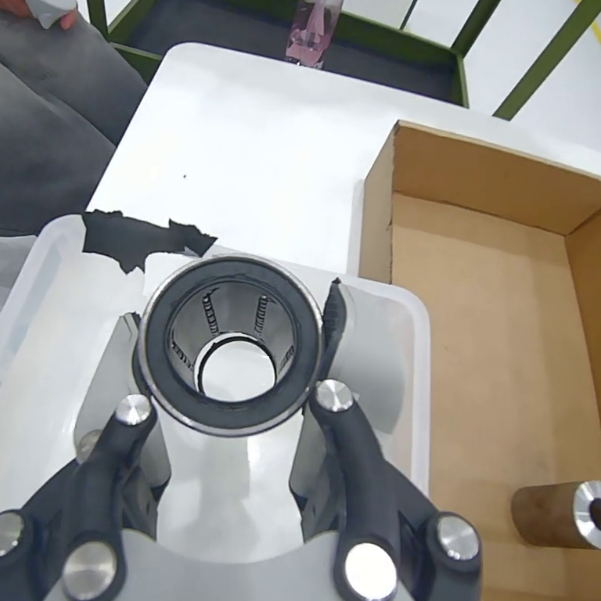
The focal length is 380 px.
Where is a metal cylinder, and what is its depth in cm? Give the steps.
Position in the image: (574, 514)
Edge pixels: (567, 483), (573, 547)
Size in pixels = √((573 − 567)² + (547 − 483)²) = 64 px
Real size ≈ 3.6 cm
Depth = focal length × real size / size in pixels = 380 × 3.6 / 64 = 21.4 cm
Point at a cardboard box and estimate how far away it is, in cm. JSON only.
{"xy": [595, 336], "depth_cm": 29.4}
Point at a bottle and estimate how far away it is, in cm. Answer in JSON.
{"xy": [320, 3], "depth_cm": 60.3}
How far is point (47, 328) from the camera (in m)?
0.260
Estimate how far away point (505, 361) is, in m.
0.287
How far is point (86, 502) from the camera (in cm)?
6.8
